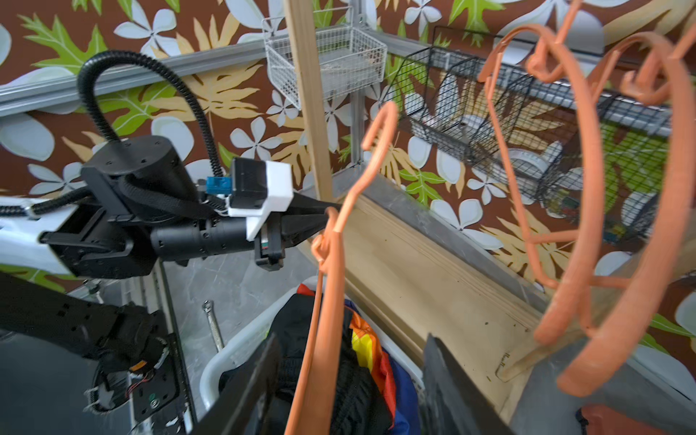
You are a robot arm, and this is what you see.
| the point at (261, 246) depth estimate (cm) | 25.1 |
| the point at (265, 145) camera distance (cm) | 74.0 |
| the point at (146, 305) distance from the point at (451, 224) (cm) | 83.9 |
